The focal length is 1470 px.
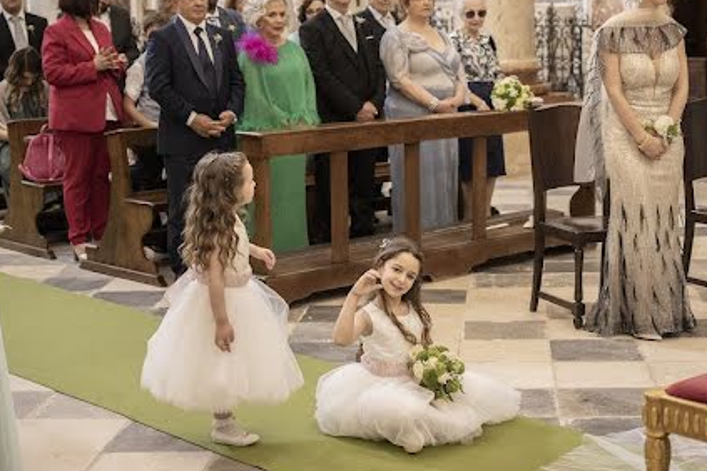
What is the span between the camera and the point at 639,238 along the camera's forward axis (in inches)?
254

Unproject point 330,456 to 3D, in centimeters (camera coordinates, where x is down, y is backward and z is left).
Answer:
(76, -506, 8)

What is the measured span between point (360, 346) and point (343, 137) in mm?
2379

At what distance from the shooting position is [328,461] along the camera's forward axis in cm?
500

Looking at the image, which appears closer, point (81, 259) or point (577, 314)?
point (577, 314)

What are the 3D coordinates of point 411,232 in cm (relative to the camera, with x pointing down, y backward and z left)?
(-1, -781, -31)

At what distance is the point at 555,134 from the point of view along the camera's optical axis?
6.89 m

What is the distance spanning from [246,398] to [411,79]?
3.58 meters

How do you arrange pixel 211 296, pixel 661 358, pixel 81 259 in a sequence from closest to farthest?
pixel 211 296 → pixel 661 358 → pixel 81 259

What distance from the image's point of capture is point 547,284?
25.5 ft

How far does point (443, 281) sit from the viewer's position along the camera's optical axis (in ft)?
26.2

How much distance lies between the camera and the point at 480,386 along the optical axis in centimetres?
527

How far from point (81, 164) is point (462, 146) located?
2.26 m

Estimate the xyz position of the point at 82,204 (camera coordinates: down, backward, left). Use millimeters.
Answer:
(-188, -8949, 1619)

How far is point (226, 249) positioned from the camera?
5.03 m

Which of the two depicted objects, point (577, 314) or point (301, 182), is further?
point (301, 182)

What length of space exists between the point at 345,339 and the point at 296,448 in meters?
0.43

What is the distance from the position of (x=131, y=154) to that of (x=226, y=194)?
210 inches

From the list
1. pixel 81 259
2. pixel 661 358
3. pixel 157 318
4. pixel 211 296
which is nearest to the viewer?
pixel 211 296

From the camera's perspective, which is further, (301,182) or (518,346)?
(301,182)

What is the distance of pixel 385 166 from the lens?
31.6 ft

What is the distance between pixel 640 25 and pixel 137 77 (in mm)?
3358

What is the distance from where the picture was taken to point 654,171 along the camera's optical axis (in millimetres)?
6383
